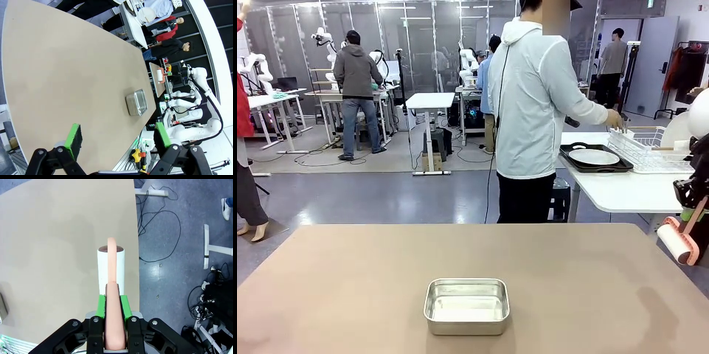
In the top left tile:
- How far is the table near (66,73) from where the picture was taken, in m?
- 0.357 m
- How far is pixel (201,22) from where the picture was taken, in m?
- 3.615 m
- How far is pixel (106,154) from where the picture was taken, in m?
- 0.426 m
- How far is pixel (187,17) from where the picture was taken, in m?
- 4.007 m
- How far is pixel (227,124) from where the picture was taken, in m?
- 3.399 m
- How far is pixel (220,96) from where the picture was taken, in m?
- 3.573 m
